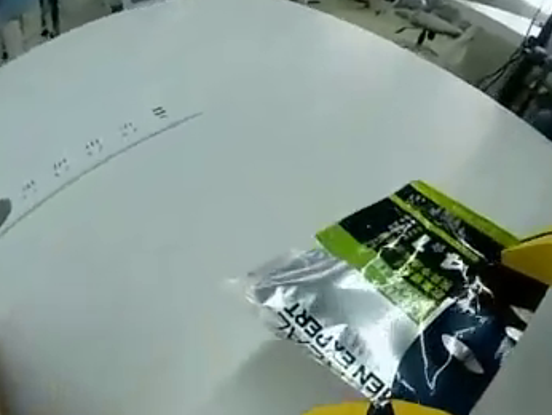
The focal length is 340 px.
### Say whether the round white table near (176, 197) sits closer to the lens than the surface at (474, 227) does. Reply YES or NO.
NO.

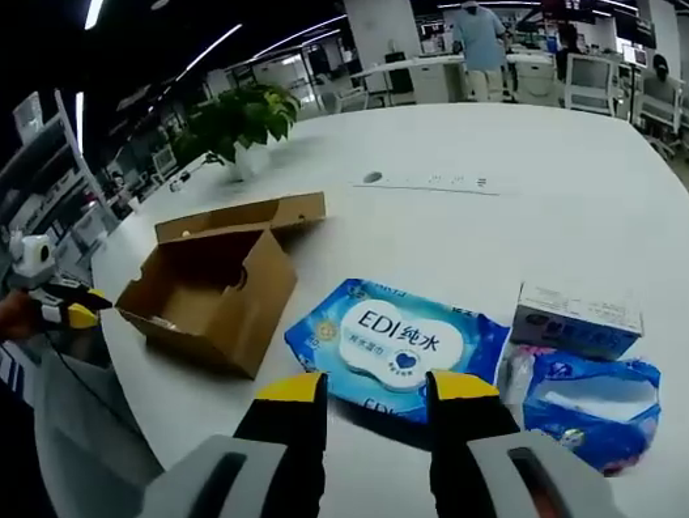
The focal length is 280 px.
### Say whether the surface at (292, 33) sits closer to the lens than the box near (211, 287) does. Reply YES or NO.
NO.

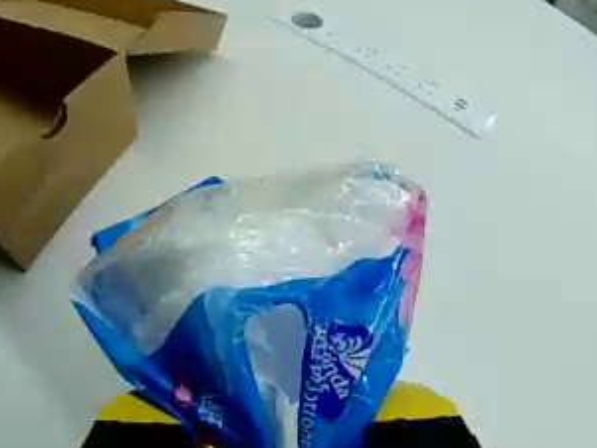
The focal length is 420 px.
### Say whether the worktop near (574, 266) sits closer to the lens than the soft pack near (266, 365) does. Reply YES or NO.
NO.

